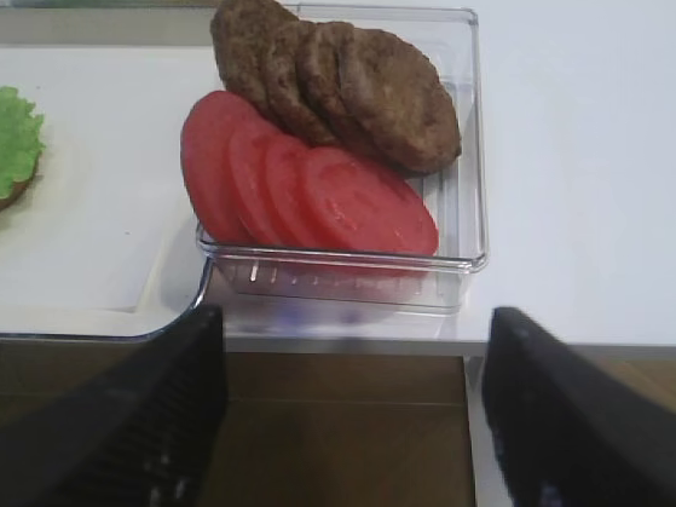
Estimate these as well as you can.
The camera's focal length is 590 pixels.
depth reading for point <411, 268> = 26.2 centimeters
sensor-to-point <585, 425> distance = 7.4 centimeters
point <136, 1> camera range = 41.7 centimeters
camera-nearest of point <34, 465> and point <496, 35> = Point <34, 465>
camera depth of point <219, 352> = 11.7 centimeters
